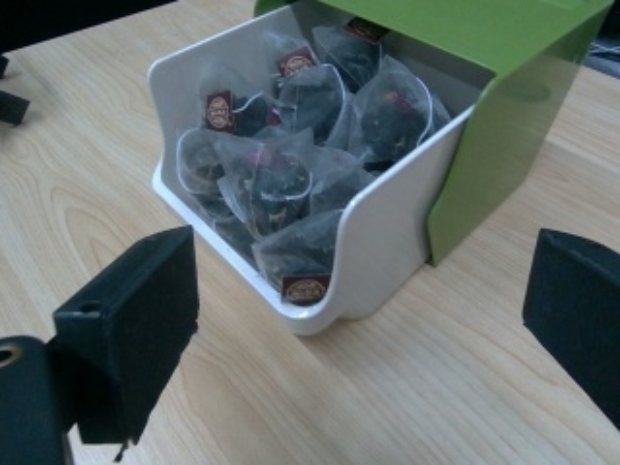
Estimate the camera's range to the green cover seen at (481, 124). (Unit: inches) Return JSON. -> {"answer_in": 7.0}
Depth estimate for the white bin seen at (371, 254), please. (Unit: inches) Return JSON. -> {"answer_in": 7.1}
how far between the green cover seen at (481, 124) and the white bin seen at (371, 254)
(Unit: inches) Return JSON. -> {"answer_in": 2.8}
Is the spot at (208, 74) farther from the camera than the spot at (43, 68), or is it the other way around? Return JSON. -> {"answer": "spot at (43, 68)"}
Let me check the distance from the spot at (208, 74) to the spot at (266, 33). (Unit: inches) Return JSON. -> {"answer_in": 1.7}
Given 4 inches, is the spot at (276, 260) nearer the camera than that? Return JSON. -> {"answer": false}
